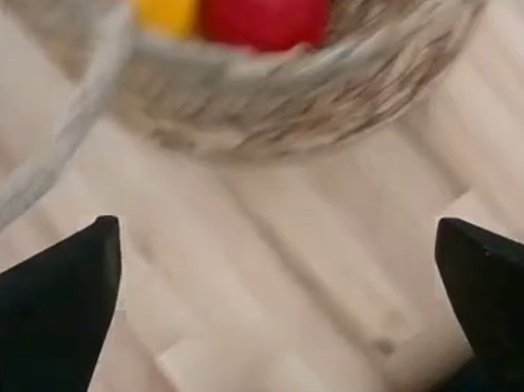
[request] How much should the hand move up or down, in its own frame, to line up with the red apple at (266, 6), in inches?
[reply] 1.5 in up
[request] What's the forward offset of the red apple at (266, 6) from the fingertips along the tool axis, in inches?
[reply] 7.6 in
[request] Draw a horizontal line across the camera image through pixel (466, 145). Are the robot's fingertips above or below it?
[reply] below
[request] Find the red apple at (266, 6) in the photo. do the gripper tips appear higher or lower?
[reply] lower
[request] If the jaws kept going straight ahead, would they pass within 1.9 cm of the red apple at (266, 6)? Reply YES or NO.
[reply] NO
